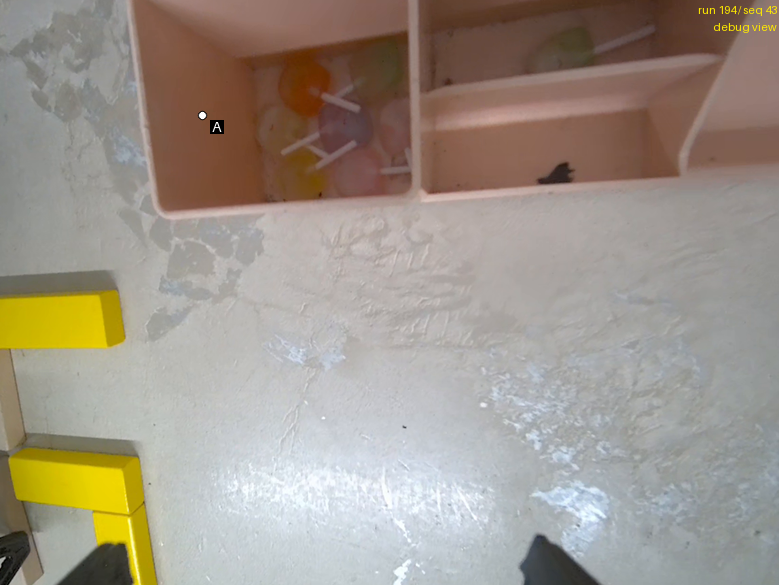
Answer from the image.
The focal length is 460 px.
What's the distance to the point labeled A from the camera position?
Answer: Approx. 6.8 inches
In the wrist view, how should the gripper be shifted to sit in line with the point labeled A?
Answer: Left 1.9 inches; up 3.0 inches
